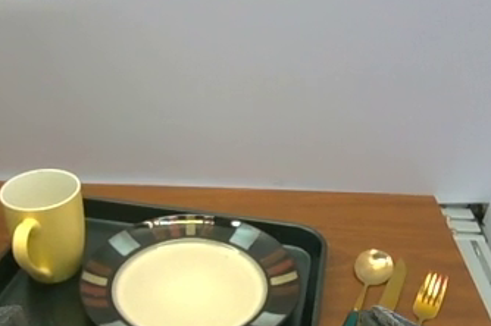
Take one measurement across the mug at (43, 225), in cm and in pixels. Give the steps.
Actual size ~ 11.7 cm
Endpoints: (37, 171), (51, 282)
Size in the image = sqrt((51 - 37)**2 + (282 - 171)**2) = 112 px
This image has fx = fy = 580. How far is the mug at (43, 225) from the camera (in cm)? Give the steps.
Depth = focal length * actual size / size in the image = 580 * 11.7 / 112 = 60.6 cm
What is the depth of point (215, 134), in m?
0.738
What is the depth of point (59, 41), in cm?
68.6
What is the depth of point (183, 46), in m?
0.676
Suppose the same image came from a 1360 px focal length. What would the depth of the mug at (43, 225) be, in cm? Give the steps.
Depth = focal length * actual size / size in the image = 1360 * 11.7 / 112 = 142.1 cm
